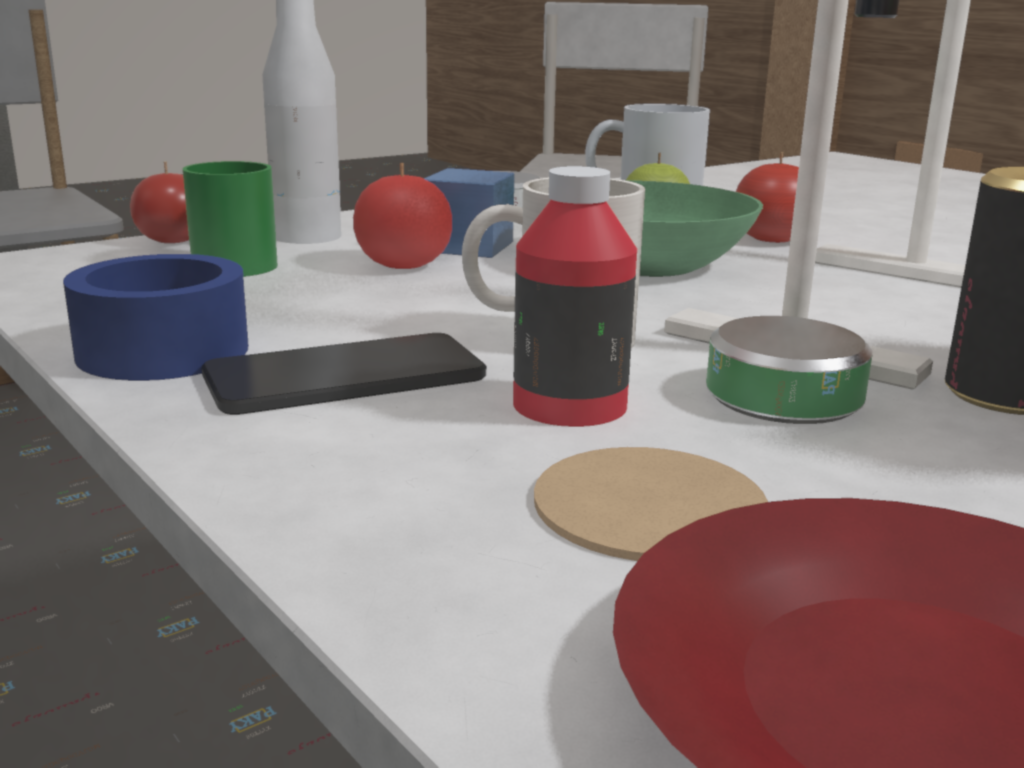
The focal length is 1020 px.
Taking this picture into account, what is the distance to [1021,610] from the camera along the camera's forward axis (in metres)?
0.355

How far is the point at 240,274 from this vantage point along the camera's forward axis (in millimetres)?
600

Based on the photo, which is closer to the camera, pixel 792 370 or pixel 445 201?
pixel 792 370

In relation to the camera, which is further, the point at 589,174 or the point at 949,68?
the point at 949,68

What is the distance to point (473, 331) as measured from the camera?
26.07 inches

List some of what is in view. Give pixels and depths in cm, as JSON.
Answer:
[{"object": "can", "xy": [788, 369], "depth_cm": 51.4}]

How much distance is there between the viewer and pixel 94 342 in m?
0.565

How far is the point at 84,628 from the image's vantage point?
147.5 centimetres

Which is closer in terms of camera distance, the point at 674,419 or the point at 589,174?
the point at 589,174

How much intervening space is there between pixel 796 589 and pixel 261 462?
0.245 m

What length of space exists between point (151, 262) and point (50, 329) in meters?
0.084

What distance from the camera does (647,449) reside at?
48.4 cm

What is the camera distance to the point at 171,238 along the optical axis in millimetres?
856

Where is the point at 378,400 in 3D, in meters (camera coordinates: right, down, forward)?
(-0.071, 0.009, 0.547)

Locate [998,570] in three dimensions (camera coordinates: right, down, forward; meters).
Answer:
(0.175, 0.067, 0.369)

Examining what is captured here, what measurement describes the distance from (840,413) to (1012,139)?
9.544 feet

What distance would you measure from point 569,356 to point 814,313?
28.1 cm

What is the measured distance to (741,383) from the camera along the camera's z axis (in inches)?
20.85
